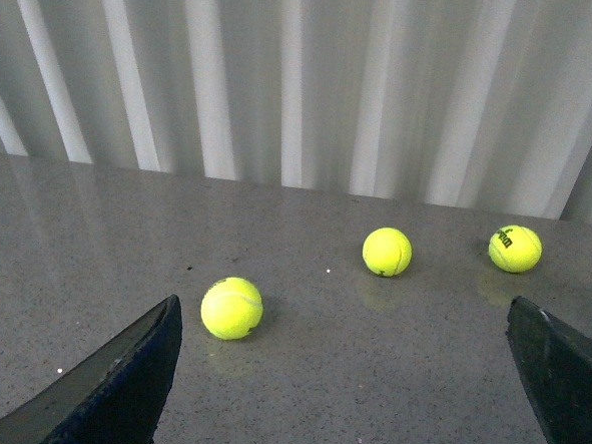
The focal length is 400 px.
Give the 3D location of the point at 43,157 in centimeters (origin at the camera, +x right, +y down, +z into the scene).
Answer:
(-54.6, -13.9, 87.3)

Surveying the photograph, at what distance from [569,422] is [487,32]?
0.640 metres

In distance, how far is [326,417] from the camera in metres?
0.368

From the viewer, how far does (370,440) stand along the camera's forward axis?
1.148 feet

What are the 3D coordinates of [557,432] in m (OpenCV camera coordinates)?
(0.055, 0.044, 0.081)

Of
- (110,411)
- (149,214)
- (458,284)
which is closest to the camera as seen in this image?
(110,411)

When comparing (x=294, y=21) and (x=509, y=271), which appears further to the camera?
(x=294, y=21)

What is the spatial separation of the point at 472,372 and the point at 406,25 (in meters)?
0.491

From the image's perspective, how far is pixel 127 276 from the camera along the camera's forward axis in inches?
21.07

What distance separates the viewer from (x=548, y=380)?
83 mm

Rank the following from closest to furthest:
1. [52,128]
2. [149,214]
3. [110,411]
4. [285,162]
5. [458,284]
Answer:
[110,411] < [458,284] < [149,214] < [285,162] < [52,128]

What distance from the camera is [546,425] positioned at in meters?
0.084

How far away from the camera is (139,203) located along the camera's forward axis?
2.319 ft

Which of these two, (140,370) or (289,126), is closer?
(140,370)

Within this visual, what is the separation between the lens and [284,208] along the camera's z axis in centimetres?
70.6

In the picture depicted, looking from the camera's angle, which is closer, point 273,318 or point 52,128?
point 273,318

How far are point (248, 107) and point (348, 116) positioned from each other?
0.591ft

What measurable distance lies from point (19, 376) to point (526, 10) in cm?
77.3

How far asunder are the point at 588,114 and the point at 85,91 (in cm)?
87.5

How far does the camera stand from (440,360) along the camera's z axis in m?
0.431

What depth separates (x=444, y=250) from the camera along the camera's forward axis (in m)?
0.618

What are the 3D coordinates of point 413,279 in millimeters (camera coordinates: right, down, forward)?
(163, 80, 552)

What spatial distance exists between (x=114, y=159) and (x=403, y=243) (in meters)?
0.637
